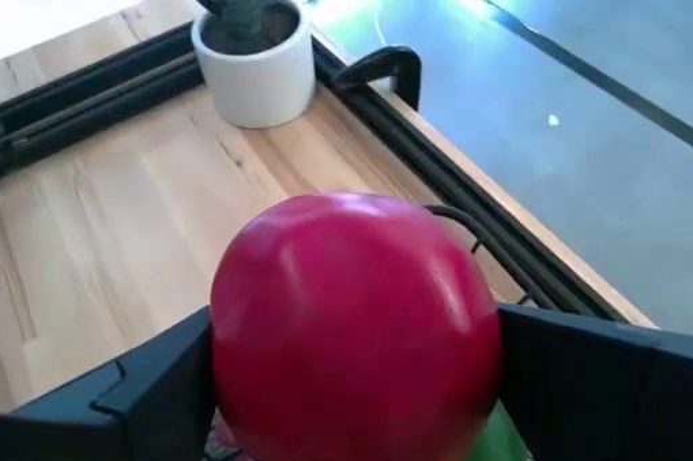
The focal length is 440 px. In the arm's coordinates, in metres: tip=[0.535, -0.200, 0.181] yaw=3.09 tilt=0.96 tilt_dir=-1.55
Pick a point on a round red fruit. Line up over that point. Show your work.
Round red fruit: pixel (351, 327)
Where the gripper would land: (350, 320)
Error right in the picture ≈ 0.001 m
Error up in the picture ≈ -0.015 m
Picture right, in the arm's axes = (cos(yaw), sin(yaw)) = (cos(3.09), sin(3.09)) = (-0.999, 0.052)
Picture up, in the arm's axes = (-sin(yaw), cos(yaw)) = (-0.052, -0.999)
Move = error right * picture right + error up * picture up = 0.001 * (-0.999, 0.052) + (-0.015) * (-0.052, -0.999) = (0.000, 0.015) m
Target = tip + move = (0.535, -0.200) + (0.000, 0.015) = (0.535, -0.185) m
Distance to move = sqrt(0.000^2 + 0.015^2) = 0.015 m
Already lined up (within 0.02 m)? 0.015 < 0.02, so yes
